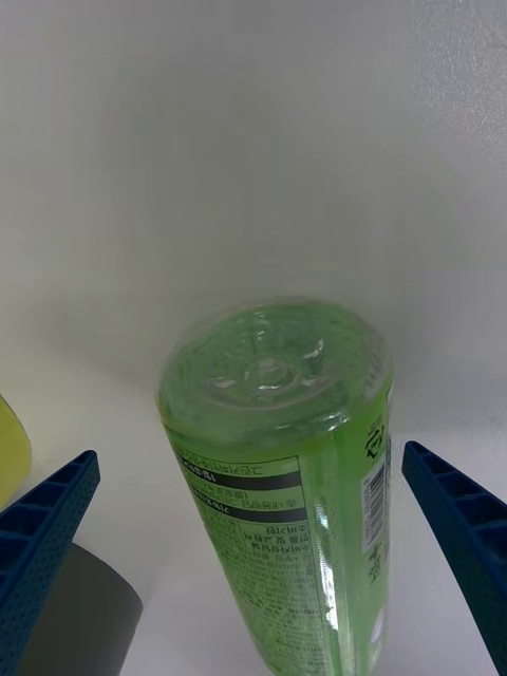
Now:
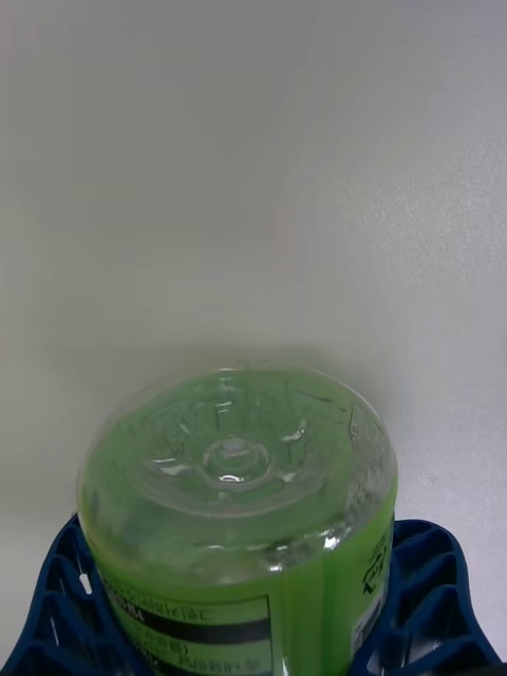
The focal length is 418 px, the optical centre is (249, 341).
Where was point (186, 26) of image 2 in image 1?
[248, 10]
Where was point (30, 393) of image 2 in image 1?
[139, 335]
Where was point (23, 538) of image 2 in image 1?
[141, 450]
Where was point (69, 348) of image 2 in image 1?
[167, 297]
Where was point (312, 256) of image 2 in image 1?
[370, 209]
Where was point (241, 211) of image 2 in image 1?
[305, 173]
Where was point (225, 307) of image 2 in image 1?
[295, 259]
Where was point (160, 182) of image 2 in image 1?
[233, 152]
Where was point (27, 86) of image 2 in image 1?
[122, 81]
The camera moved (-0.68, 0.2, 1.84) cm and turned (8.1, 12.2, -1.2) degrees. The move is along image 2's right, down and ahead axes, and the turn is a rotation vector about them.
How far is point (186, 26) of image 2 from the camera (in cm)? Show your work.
In image 1: (248, 10)
Lens distortion: too large to triangulate
Depth ≈ 8.6 cm
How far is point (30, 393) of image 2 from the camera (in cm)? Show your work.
In image 1: (139, 335)
Lens distortion: small
Corrected for the turn = (139, 335) rotated by (-8.1, -12.2, 1.2) degrees = (35, 393)
Parallax in x = 35 - 30 = 5 px, too small to triangulate
Depth ≈ 13.7 cm
